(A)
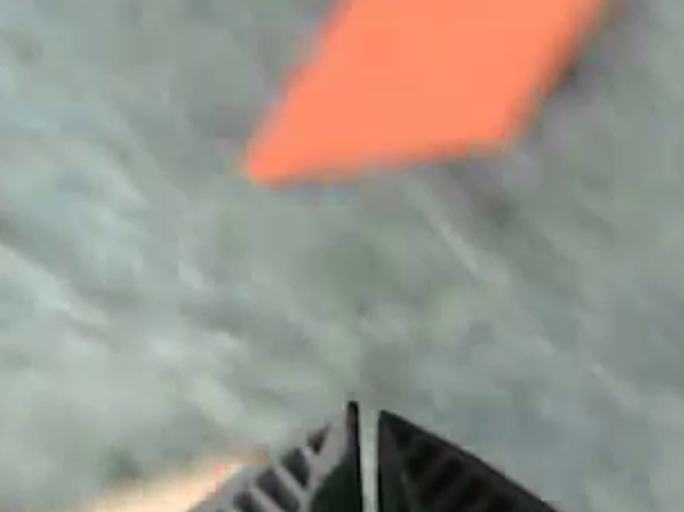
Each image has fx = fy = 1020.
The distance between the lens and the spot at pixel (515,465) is 14.8 centimetres.
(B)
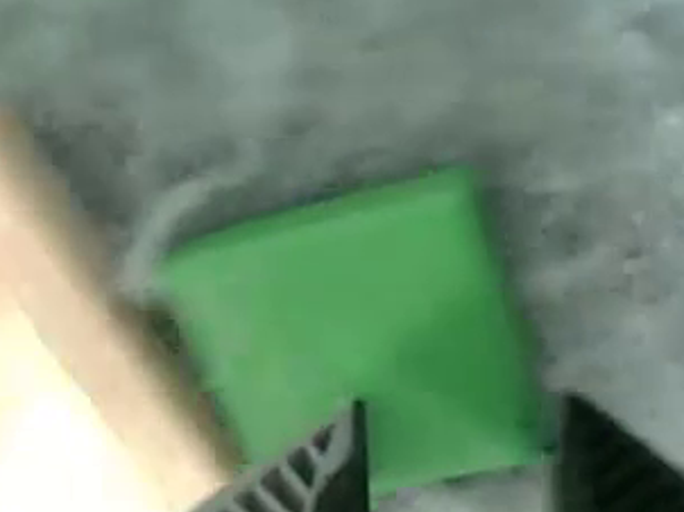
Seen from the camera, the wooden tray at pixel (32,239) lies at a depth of 11.2 centimetres.
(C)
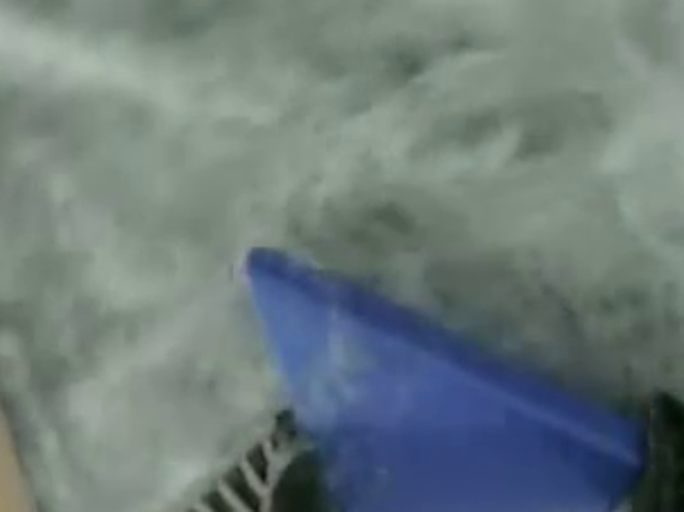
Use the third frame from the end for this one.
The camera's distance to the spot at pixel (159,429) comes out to 15.5 centimetres.
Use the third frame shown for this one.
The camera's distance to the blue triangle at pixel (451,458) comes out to 11.3 centimetres.
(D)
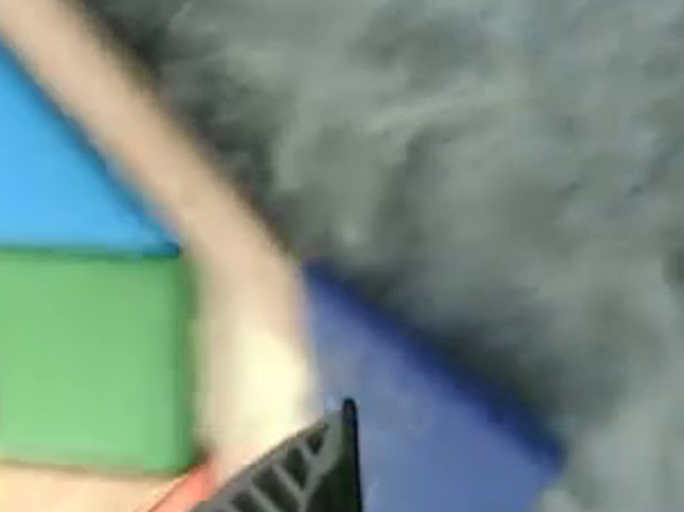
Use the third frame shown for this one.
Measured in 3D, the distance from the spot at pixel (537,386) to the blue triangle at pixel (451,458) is 1.3 centimetres.
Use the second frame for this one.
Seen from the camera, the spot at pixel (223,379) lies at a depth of 11.9 centimetres.
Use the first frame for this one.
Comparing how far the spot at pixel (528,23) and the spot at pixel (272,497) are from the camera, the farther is the spot at pixel (528,23).
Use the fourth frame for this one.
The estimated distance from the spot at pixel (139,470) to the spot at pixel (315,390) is 3.2 centimetres.
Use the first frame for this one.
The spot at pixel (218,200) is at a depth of 15.0 centimetres.
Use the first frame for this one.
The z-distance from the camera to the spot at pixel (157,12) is 14.9 centimetres.
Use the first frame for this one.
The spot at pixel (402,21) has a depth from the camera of 14.3 centimetres.
